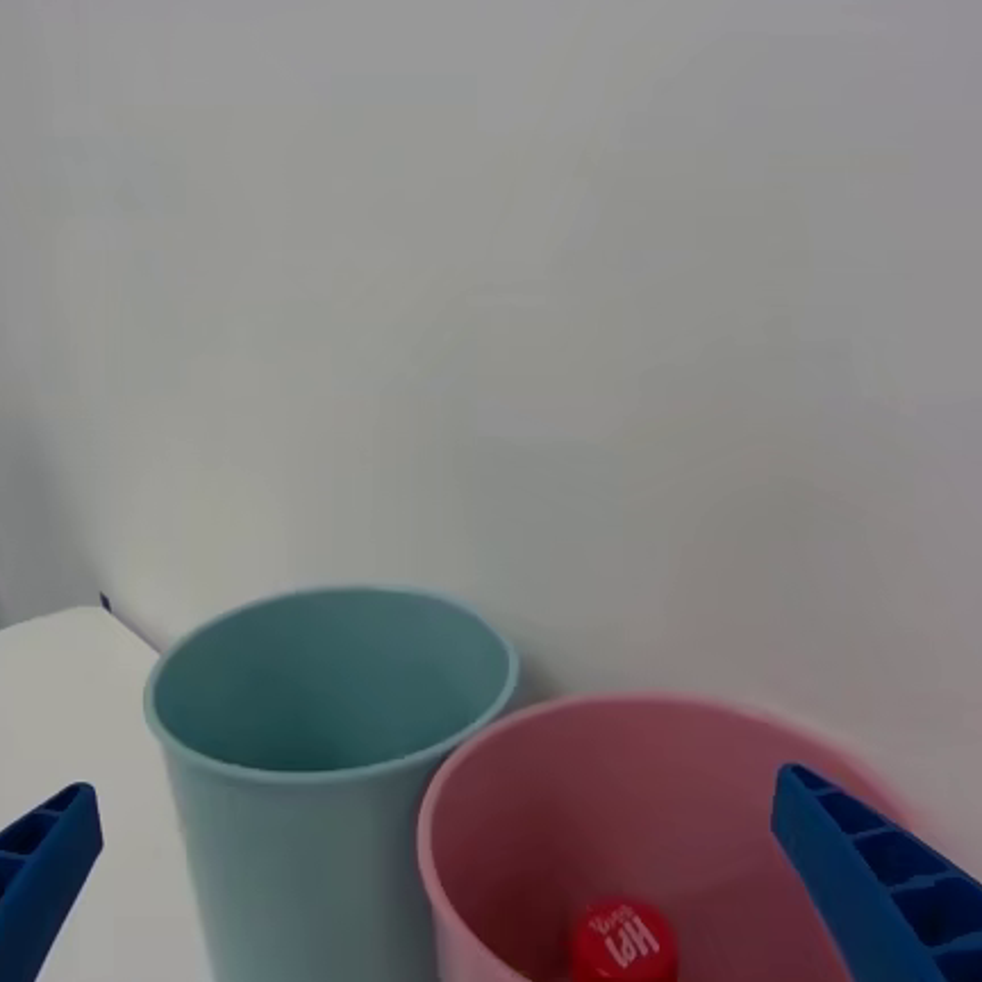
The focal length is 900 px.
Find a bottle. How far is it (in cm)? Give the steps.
Position in the image: (626, 962)
Edges: (571, 957), (678, 968)
Size in pixels = √((678 - 571)² + (968 - 957)²) = 108 px
Physical size ≈ 4.2 cm
Distance = focal length × physical size / size in pixels = 900 × 4.2 / 108 = 35.0 cm
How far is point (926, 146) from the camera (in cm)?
25.3
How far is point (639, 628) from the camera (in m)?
0.390
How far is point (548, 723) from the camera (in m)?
0.360
